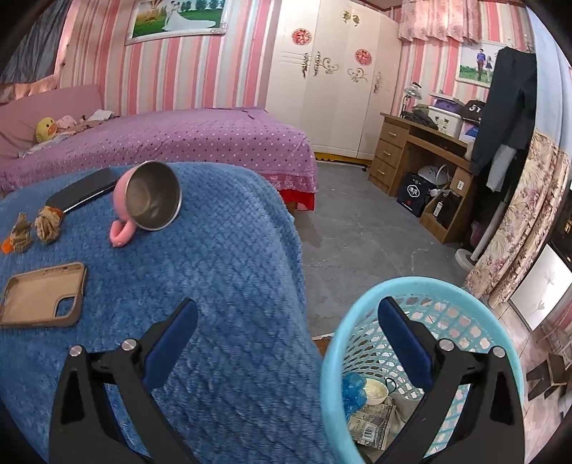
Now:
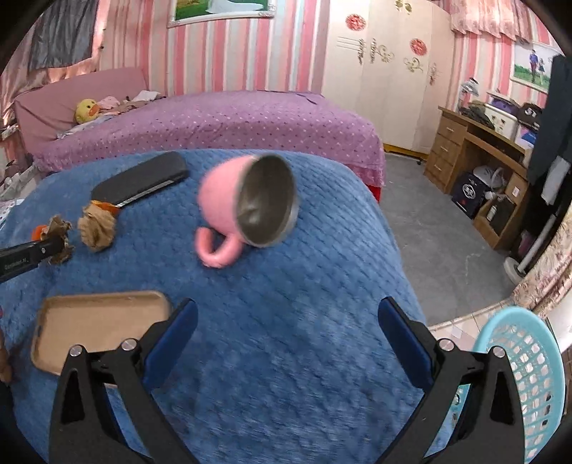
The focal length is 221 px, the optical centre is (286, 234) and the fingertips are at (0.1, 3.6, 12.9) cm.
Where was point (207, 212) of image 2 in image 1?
[116, 208]
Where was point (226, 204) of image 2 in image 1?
[122, 199]
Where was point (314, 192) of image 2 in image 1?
[204, 191]
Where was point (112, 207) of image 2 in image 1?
[59, 211]
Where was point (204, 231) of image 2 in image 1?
[115, 222]
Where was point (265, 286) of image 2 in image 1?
[145, 255]
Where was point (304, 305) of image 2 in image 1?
[167, 266]
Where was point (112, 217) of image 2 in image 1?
[58, 216]
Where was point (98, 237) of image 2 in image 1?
[48, 232]
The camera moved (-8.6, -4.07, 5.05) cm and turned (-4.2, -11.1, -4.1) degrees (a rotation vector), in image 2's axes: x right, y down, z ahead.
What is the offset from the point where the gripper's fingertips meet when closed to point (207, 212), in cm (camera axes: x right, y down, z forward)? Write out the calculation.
In image 1: (116, 208)
Lens distortion: too large to triangulate
Depth by eye ≈ 18.1 cm
Right of the camera ≈ -6.8 cm
Down from the camera ≈ -1.9 cm
Offset = (right, down, depth) − fingertips = (-6.8, -1.9, 18.1) − (0.1, 3.6, 12.9) = (-6.9, -5.5, 5.2) cm
Between the fingers? no
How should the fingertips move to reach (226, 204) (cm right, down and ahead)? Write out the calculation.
In image 1: (122, 199)
Lens distortion: too large to triangulate
Depth by eye ≈ 15.7 cm
Right of the camera ≈ -4.4 cm
Down from the camera ≈ -2.2 cm
Offset = (right, down, depth) − fingertips = (-4.4, -2.2, 15.7) − (0.1, 3.6, 12.9) = (-4.5, -5.8, 2.8) cm
Between the fingers? no
